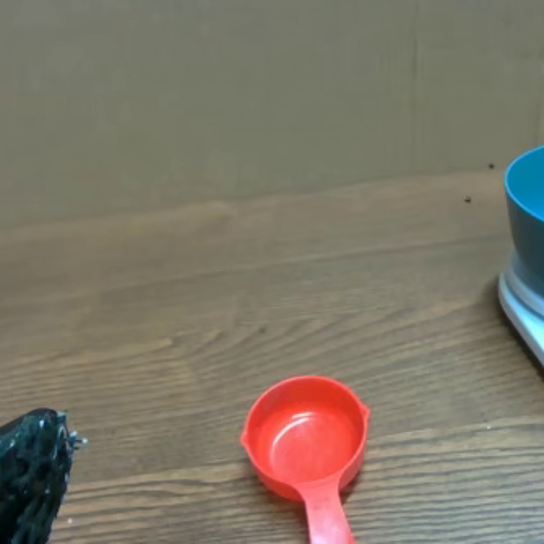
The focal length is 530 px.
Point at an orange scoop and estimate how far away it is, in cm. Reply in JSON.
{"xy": [306, 436], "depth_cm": 29.7}
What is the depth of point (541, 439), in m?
0.29
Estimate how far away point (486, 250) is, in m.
0.47
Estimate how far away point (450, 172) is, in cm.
62.1
